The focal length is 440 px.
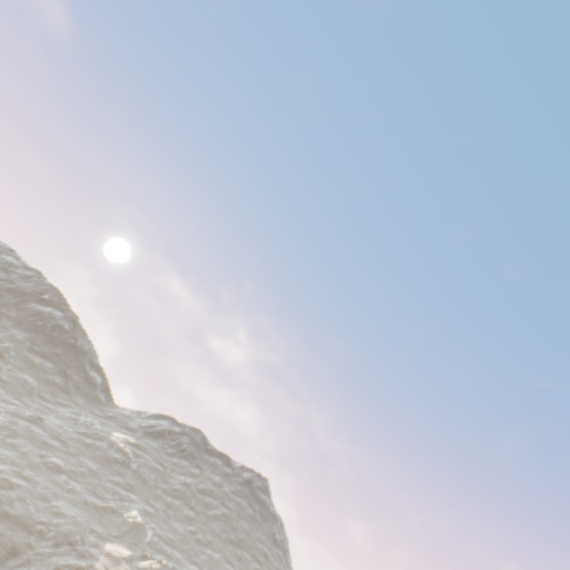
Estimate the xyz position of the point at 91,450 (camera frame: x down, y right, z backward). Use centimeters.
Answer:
(2922, -3280, -7651)

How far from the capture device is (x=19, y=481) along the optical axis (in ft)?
168

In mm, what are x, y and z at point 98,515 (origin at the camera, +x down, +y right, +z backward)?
(31319, -24670, -58380)

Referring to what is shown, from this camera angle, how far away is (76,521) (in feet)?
168

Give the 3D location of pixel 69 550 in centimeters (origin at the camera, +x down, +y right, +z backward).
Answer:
(2762, -2196, -4478)

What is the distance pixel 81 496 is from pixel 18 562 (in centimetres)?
2180

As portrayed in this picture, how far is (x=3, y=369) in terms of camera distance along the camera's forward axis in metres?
83.2

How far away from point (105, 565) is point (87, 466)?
25094 millimetres

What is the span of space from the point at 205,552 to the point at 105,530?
23.7 meters

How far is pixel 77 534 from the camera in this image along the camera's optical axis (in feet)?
160

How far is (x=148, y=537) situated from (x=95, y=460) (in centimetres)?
1887

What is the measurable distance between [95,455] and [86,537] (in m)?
27.8

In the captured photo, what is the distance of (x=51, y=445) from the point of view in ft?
222

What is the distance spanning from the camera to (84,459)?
71469mm

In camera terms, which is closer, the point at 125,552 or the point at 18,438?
the point at 125,552

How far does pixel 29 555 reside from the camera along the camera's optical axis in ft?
132

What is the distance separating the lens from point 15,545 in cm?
4021

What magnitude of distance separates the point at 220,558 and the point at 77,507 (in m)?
31.9

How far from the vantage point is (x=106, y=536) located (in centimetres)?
5473
